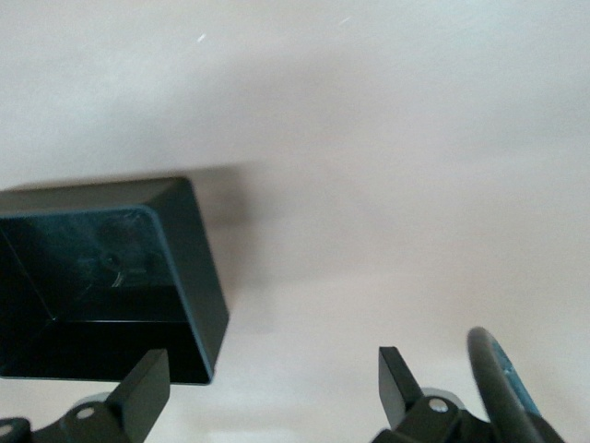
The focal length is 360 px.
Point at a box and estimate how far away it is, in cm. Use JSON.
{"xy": [93, 277], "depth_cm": 48.7}
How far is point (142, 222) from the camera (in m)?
0.441
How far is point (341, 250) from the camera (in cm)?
44.8
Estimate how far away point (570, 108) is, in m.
0.335
